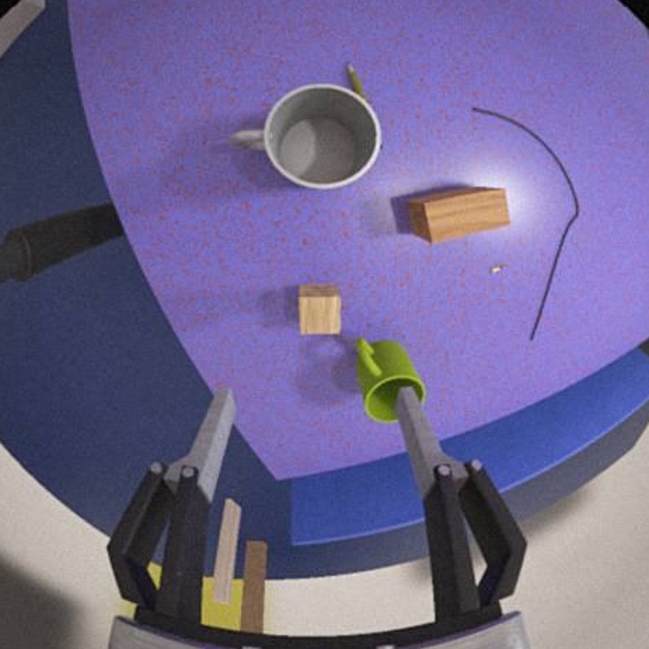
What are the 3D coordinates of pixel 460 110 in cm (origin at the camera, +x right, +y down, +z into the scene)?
(15.4, -24.7, 23.2)

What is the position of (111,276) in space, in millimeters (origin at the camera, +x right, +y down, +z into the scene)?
(-899, -219, 953)

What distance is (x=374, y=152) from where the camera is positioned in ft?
0.578

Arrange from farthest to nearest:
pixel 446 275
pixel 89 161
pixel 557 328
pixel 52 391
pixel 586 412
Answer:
pixel 52 391
pixel 89 161
pixel 586 412
pixel 557 328
pixel 446 275

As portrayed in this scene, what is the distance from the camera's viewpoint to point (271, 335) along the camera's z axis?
0.350 m

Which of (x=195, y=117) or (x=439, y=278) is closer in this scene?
(x=195, y=117)

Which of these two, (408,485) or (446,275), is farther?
(408,485)

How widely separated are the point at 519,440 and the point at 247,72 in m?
0.793

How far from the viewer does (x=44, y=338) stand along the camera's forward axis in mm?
1041

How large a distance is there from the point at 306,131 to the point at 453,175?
0.168m

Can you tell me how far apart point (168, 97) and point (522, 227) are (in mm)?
454

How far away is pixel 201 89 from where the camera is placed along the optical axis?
8.25 inches

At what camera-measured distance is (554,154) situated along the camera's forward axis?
0.798 feet

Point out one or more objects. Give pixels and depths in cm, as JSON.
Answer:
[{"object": "mug", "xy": [317, 136], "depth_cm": 24.5}, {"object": "cube", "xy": [320, 309], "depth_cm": 29.2}, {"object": "block", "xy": [459, 213], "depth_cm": 23.9}]

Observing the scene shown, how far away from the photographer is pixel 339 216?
0.951 ft

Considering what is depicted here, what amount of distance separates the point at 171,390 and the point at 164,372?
113 mm

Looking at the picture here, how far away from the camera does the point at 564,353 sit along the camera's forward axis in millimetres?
400

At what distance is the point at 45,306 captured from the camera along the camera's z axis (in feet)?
3.159
